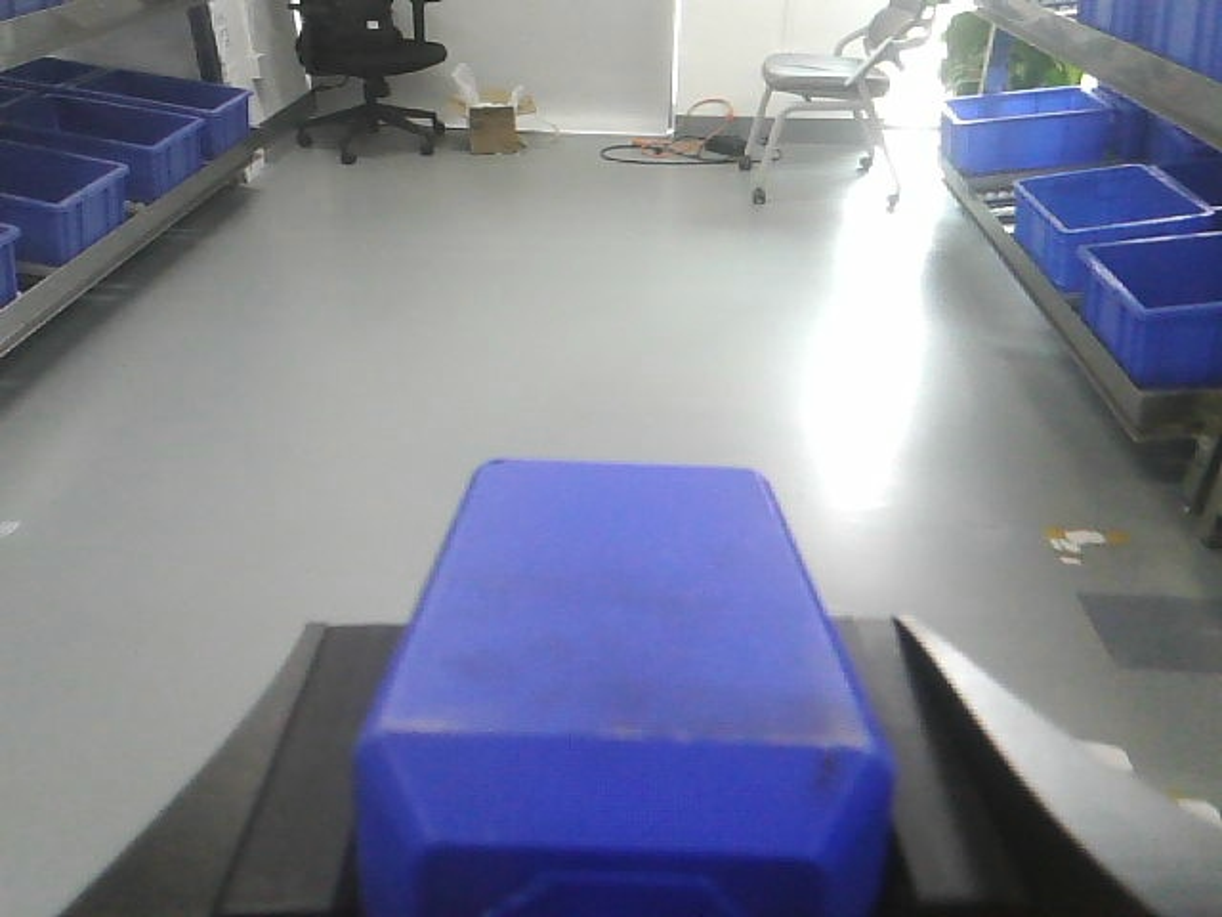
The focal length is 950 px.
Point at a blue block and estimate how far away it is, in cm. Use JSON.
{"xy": [621, 725], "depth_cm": 7.3}
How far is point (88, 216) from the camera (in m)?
2.336
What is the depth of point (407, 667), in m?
0.079
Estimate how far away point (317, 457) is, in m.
1.981
